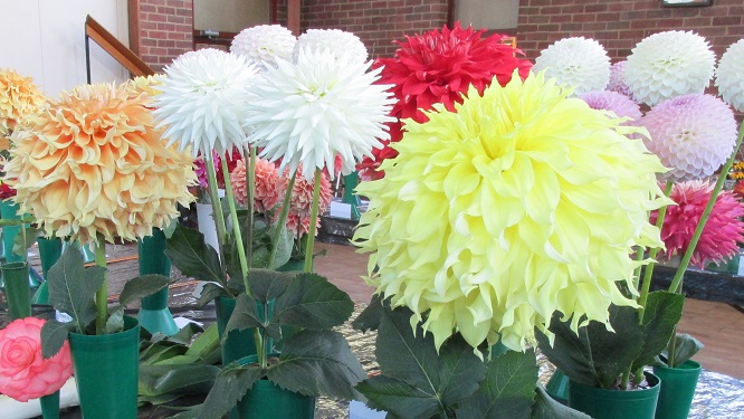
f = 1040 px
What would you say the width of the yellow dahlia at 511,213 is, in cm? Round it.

26

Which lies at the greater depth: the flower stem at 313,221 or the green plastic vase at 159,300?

green plastic vase

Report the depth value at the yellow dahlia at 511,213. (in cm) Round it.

85

